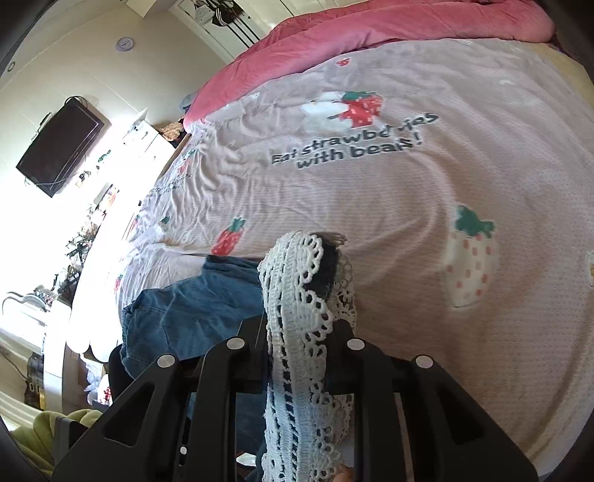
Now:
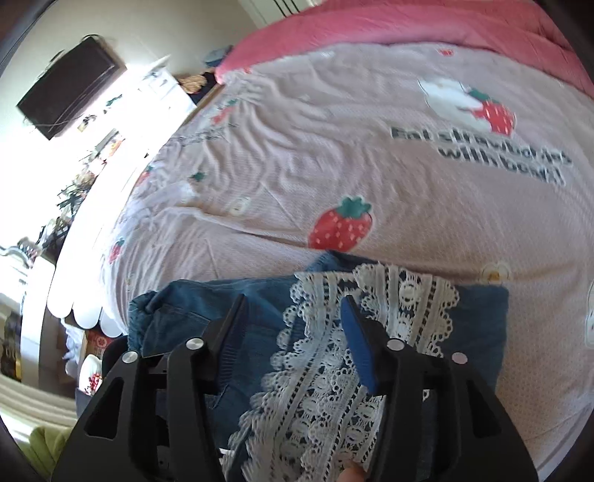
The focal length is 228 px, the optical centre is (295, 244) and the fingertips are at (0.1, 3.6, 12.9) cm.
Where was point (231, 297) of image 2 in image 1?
[171, 293]
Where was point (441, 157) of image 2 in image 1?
[296, 169]
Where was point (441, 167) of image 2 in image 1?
[292, 178]
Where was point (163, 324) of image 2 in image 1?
[138, 317]
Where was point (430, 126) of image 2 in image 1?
[298, 145]
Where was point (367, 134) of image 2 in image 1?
[255, 167]
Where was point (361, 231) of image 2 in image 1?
[237, 240]
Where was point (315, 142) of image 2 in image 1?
[226, 182]
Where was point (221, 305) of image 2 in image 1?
[166, 299]
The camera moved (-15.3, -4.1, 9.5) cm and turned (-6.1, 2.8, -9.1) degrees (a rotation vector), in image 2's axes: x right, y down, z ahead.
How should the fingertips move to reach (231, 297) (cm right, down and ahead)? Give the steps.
Match in image 1: (171, 293)
Lens distortion: too large to triangulate
Depth ~ 21.4 cm
Right of the camera ~ -6.3 cm
Down from the camera ~ 5.3 cm
Offset = (right, down, depth) - fingertips = (-6.3, 5.3, 21.4) - (0.1, 3.6, 12.9) = (-6.4, 1.7, 8.5) cm
Between the fingers? no
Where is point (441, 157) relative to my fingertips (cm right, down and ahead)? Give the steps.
Match in image 1: (296, 169)
Lens distortion: too large to triangulate
Depth ~ 19.7 cm
Right of the camera ~ 15.9 cm
Down from the camera ~ -9.5 cm
Offset = (right, down, depth) - fingertips = (15.9, -9.5, 19.7) - (0.1, 3.6, 12.9) = (15.8, -13.1, 6.8) cm
Between the fingers? no
